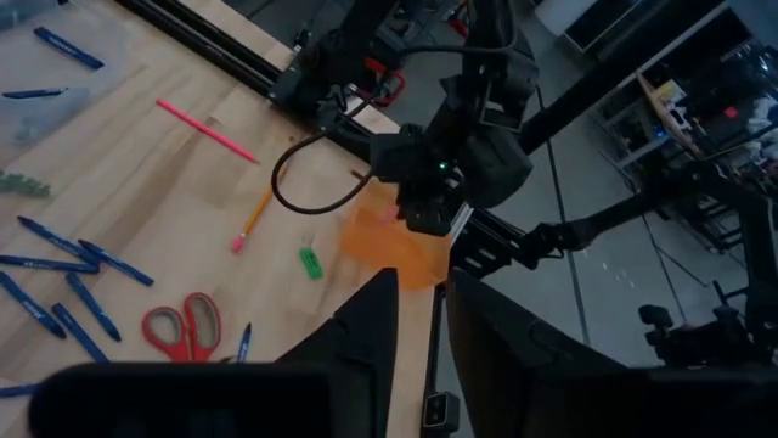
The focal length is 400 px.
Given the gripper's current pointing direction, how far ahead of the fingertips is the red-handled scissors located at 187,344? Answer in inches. 10.6 inches or so.
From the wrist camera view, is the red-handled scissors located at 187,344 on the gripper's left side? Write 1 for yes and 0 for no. 1
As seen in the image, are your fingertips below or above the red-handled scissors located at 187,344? In the image, the fingertips are above the red-handled scissors located at 187,344.
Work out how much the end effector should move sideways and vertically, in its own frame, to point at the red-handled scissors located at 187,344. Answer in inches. Shift 9.4 inches left and 8.8 inches down.
